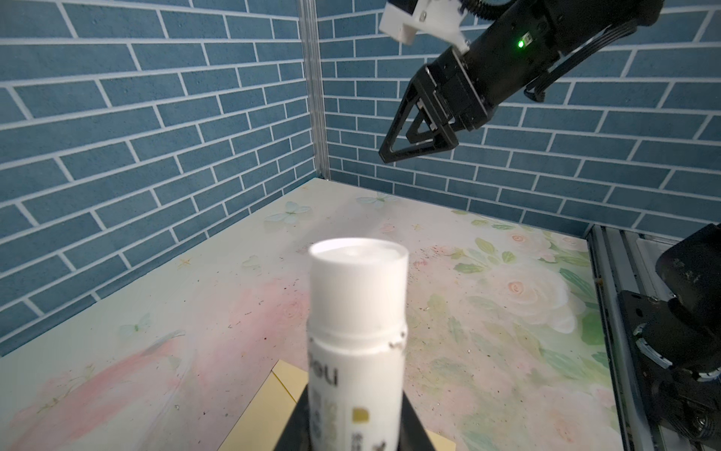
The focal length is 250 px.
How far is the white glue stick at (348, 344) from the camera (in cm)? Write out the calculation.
Real size ≈ 2.3 cm
Edges: (308, 344), (405, 345)
Apparent size = √((405 − 308)² + (345 − 344)²) = 97 px
Depth = focal length × real size ÷ apparent size = 250 × 2.3 ÷ 97 = 5.9 cm
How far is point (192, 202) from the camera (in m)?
0.543
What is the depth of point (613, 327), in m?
0.355
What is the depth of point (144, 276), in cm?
48.3
